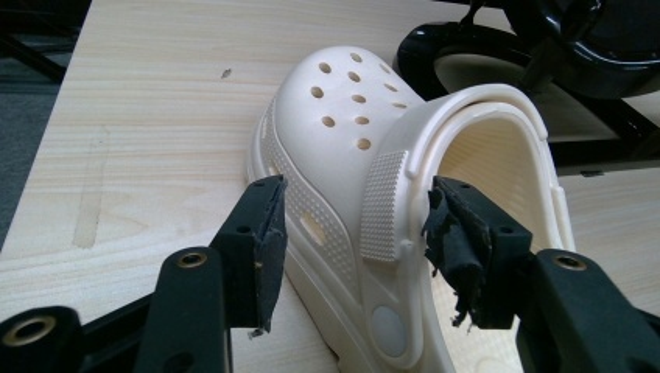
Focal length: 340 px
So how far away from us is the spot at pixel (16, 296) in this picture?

It's 14.4 centimeters away.

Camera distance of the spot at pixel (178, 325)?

About 5.2 centimeters.

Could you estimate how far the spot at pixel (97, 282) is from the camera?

15.4 centimeters.

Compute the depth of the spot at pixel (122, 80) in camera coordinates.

The depth is 24.9 centimeters.

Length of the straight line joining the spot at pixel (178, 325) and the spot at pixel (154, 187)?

Somewhere around 16.3 centimeters.

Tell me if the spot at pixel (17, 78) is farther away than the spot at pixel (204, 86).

Yep

